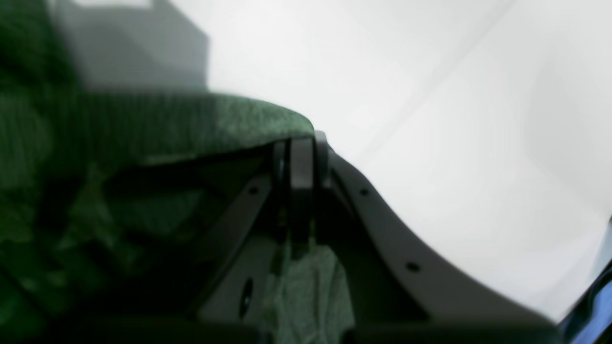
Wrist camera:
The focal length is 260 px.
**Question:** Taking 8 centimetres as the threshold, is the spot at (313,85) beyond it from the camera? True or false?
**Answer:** True

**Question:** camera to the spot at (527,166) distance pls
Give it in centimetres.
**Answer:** About 18.3 centimetres

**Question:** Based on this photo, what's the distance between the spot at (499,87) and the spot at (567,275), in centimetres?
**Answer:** About 30.9 centimetres

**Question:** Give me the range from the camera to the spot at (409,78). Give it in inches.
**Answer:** About 4.9 inches

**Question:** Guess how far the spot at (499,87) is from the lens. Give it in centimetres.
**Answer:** About 14.3 centimetres

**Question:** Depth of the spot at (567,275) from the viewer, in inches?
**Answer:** About 12.0 inches

